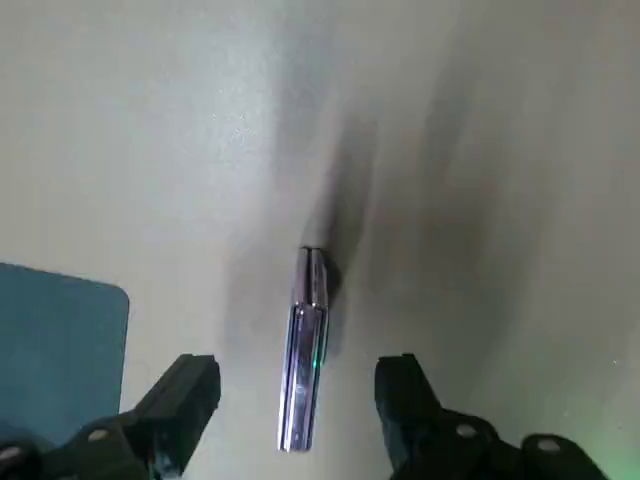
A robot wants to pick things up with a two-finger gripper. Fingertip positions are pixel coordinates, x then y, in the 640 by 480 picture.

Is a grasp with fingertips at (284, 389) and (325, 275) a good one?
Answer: No

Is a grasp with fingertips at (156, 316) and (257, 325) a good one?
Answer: No

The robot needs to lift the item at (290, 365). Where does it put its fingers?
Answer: [[265, 341], [341, 348]]

